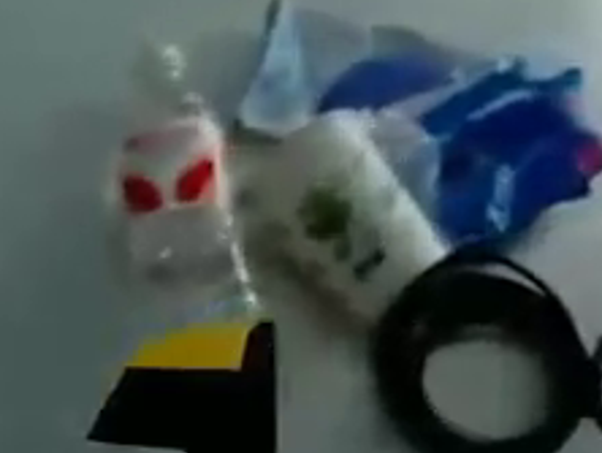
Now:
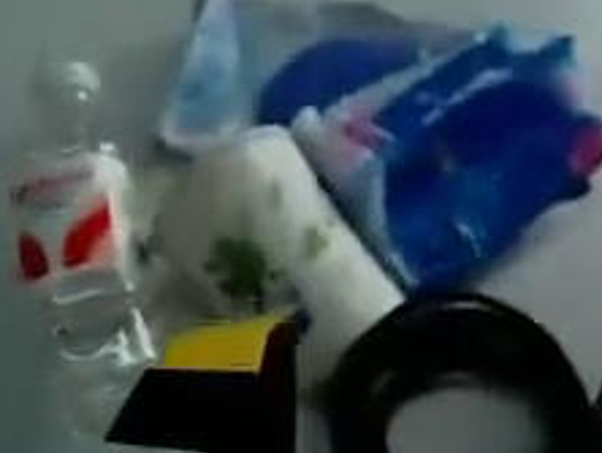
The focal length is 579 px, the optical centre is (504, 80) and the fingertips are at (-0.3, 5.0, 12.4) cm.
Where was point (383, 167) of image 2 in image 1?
[437, 154]
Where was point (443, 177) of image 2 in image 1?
[475, 169]
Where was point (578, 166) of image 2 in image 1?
[583, 171]
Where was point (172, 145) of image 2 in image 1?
[248, 126]
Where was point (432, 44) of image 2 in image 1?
[464, 67]
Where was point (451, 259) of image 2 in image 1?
[480, 232]
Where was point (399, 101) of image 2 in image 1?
[440, 108]
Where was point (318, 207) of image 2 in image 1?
[390, 176]
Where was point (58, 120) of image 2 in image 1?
[156, 93]
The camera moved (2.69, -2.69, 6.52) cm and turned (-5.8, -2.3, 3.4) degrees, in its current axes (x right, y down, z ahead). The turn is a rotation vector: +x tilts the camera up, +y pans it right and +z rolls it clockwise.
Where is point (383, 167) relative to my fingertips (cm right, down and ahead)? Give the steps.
In image 1: (437, 154)
Lens distortion: small
With the camera's turn undone = (437, 154) rotated by (5.8, 2.3, -3.4) degrees = (464, 98)
Disparity in x = 464 - 383 = 81 px
Pixels from centre = 464 - 504 = -40 px
Depth = (focal length × move right - pixels from centre × move ahead) / disparity = (579 × 2.69 - (-40) × 6.52) / 81 = (1557.51 - (-260.8)) / 81 = 1818.31 / 81 = 22.4 cm
Right of the camera ≈ -4.8 cm
Down from the camera ≈ 3.5 cm
Offset = (right, down, depth) - fingertips = (-4.8, 3.5, 22.4) - (-0.3, 5.0, 12.4) = (-4.5, -1.5, 10.0) cm
Between the fingers? no
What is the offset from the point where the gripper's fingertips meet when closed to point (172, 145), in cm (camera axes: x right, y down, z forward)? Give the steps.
In image 1: (248, 126)
Lens distortion: too large to triangulate
Estimated depth ≈ 23.3 cm
Right of the camera ≈ -15.3 cm
Down from the camera ≈ 3.0 cm
Offset = (right, down, depth) - fingertips = (-15.3, 3.0, 23.3) - (-0.3, 5.0, 12.4) = (-15.0, -2.0, 10.9) cm
Between the fingers? no
